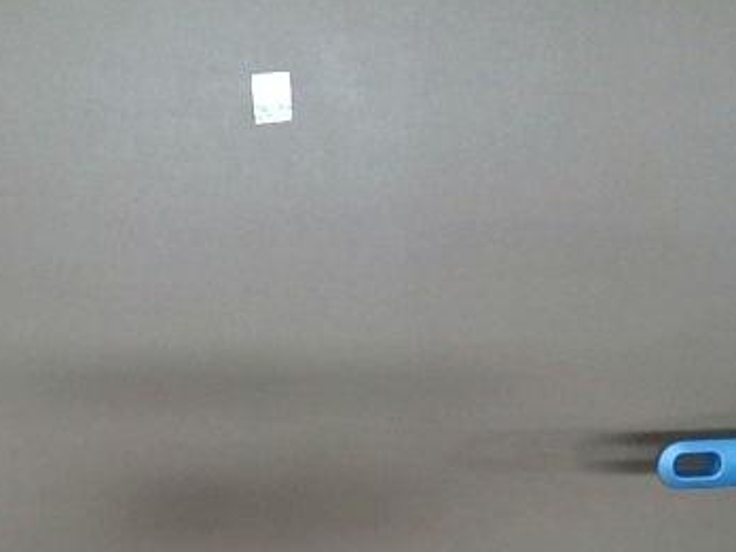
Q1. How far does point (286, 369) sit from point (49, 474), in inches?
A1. 7.2 inches

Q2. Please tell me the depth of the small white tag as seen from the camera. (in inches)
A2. 21.1 inches

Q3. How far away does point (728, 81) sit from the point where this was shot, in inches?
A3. 22.4 inches

